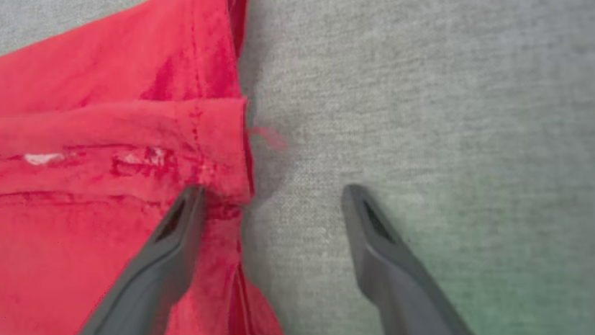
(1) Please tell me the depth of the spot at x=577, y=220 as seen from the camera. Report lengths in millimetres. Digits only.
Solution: 87
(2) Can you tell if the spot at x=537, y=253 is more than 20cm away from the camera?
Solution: No
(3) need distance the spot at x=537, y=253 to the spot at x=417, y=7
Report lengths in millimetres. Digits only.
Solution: 73
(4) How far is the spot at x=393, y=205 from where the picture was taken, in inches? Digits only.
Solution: 3.9
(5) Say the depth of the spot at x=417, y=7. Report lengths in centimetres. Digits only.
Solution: 10.5
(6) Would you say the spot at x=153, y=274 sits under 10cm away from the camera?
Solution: Yes
